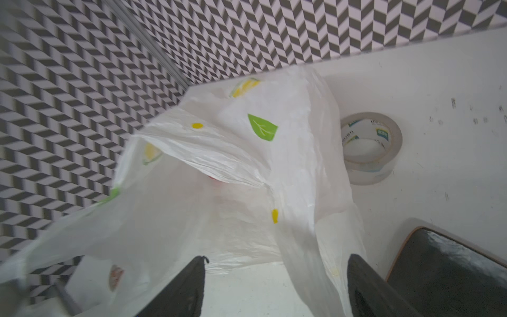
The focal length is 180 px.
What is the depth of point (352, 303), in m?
0.08
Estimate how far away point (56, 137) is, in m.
0.47
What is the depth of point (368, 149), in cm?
29.6
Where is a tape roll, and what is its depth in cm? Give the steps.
Pixel: (370, 166)
Edge pixels: (369, 112), (376, 182)
Size in the image = √((376 - 369)² + (182 - 112)²) = 70 px
True size ≈ 10.0 cm
Distance from the camera = focal length · true size / size in the image = 180 · 10.0 / 70 = 25.7 cm
